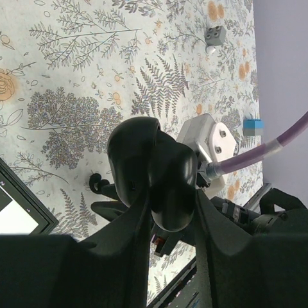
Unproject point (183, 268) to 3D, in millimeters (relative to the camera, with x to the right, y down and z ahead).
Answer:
(57, 215, 511)

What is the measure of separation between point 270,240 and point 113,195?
0.984 ft

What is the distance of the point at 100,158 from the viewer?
35.5 cm

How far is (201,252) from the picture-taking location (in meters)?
0.10

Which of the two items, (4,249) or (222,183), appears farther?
(222,183)

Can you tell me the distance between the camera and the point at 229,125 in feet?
2.09

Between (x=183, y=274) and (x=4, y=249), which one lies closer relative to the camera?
(x=4, y=249)

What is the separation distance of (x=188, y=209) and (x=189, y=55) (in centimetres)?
42.1

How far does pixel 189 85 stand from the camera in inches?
19.81

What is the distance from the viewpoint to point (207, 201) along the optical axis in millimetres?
120

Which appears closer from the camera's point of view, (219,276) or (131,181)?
(219,276)

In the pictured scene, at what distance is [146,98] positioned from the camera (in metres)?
0.42

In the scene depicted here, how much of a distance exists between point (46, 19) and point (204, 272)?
0.990ft

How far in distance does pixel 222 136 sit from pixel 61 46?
20.7 centimetres

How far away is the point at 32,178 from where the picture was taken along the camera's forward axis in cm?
29.1

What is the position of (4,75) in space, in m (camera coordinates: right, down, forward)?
(-0.137, -0.073, 0.268)

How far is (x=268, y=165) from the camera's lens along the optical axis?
0.89m
